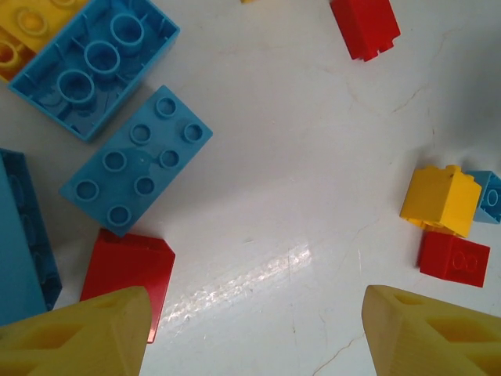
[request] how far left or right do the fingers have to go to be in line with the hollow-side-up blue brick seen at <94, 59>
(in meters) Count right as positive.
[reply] -0.066
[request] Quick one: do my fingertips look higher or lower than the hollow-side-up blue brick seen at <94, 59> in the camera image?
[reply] Lower.
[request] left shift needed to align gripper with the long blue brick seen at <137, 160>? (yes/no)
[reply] Yes.
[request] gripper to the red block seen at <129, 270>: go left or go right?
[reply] left
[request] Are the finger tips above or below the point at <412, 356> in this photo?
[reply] Above.
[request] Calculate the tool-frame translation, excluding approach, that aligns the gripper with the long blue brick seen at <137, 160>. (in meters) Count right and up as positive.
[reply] -0.051, 0.025
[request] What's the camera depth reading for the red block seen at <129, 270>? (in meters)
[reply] 0.122
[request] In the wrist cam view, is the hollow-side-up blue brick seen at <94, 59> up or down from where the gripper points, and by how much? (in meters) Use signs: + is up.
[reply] 0.065
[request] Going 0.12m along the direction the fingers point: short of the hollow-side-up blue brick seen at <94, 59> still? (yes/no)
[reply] No.
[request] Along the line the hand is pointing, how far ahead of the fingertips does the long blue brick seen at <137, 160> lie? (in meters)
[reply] 0.055
